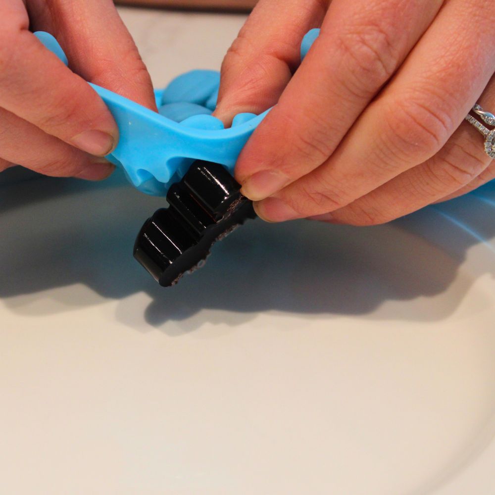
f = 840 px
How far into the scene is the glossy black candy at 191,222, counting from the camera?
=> 21.4 centimetres
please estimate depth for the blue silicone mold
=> 19.5 centimetres
